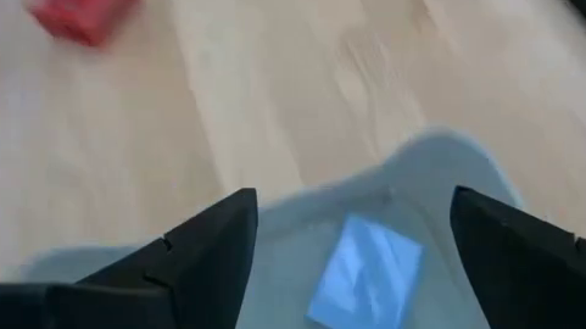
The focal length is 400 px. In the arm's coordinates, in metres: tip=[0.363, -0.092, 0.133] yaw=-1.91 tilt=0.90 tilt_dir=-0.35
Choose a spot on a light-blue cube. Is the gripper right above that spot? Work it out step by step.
Light-blue cube: at (364, 282)
Spot straight below the gripper: (334, 275)
Gap right in the picture ≈ 0.014 m
Gap up in the picture ≈ -0.004 m
Picture right, in the arm's axes = (cos(yaw), sin(yaw)) = (cos(-1.91), sin(-1.91)) = (-0.333, -0.943)
Picture up, in the arm's axes = (-sin(yaw), cos(yaw)) = (0.943, -0.333)
Move = gap right × picture right + gap up × picture up = 0.014 × (-0.333, -0.943) + (-0.004) × (0.943, -0.333) = (-0.008, -0.012) m
New position = tip + move = (0.363, -0.092) + (-0.008, -0.012) = (0.355, -0.104) m
Distance to move = √((-0.008)² + (-0.012)²) = 0.014 m
Lined up (within 0.02 m)? 0.014 < 0.02, so yes
